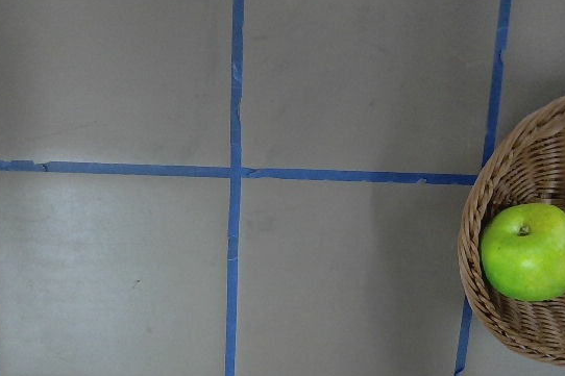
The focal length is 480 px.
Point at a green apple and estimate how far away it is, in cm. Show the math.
Location: (532, 251)
Endpoints: (532, 203), (532, 301)
Size in the image = 301 − 203 = 98 px
Real size ≈ 8.4 cm
Distance from the camera = focal length × real size ÷ size in the image = 480 × 8.4 ÷ 98 = 41.1 cm
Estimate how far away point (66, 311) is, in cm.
48.5
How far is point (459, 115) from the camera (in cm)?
44.7
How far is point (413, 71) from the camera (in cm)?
43.9
